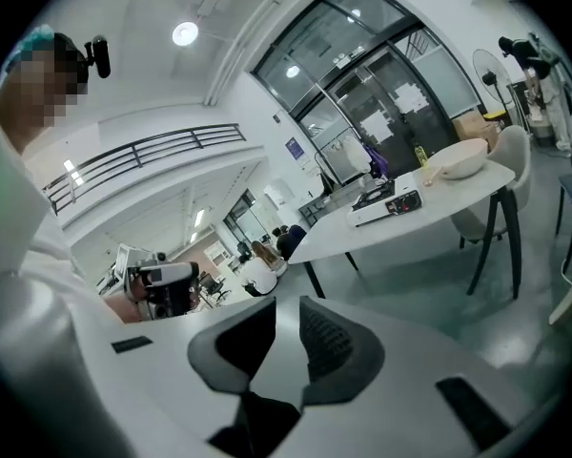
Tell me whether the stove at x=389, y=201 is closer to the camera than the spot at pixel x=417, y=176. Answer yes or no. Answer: yes
